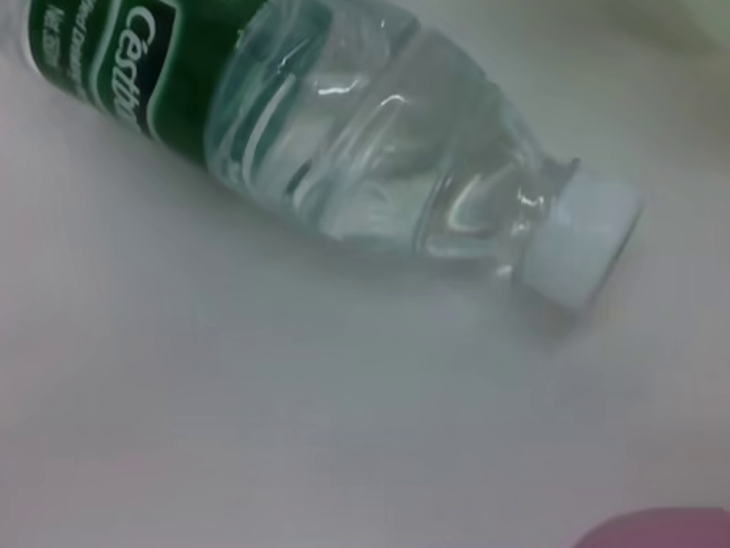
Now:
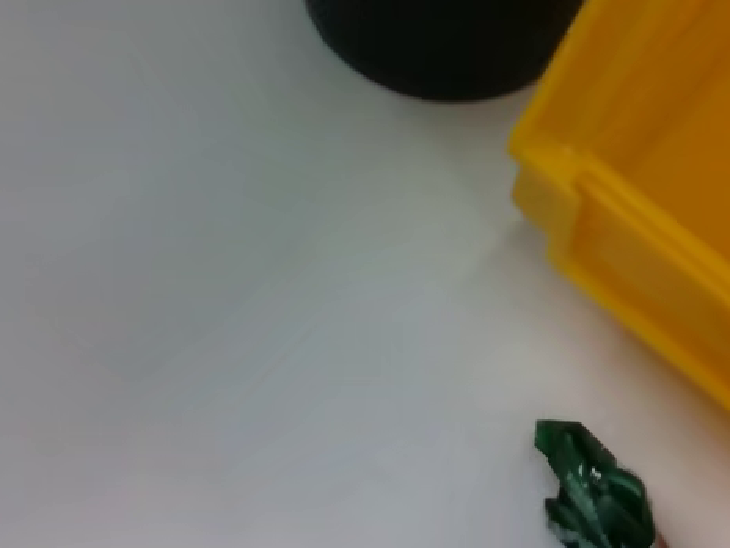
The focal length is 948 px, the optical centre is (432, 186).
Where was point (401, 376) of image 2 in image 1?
out of view
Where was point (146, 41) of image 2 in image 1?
[703, 507]
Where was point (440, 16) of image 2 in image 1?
out of view
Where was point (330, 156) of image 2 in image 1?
out of view
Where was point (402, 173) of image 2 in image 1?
out of view
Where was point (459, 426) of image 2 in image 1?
out of view
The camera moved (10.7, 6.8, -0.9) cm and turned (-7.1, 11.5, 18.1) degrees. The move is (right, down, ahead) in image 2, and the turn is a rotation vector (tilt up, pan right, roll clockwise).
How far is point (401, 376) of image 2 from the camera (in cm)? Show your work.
Match in image 1: out of view, so can't triangulate
Depth ≈ 21.7 cm
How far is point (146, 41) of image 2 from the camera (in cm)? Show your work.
Match in image 1: (703, 507)
Lens distortion: small
Without the rotation = (703, 507) rotated by (7.1, -11.5, -18.1) degrees = (565, 308)
Parallax in x = 565 − 146 = 419 px
Pixels from centre = 565 − 432 = 133 px
Depth = (focal length × move right − pixels from centre × move ahead) ÷ parallax = (948 × 10.7 − 133 × (-0.9)) ÷ 419 = (10143.6 − (-119.7)) ÷ 419 = 10263.3 ÷ 419 = 24.5 cm
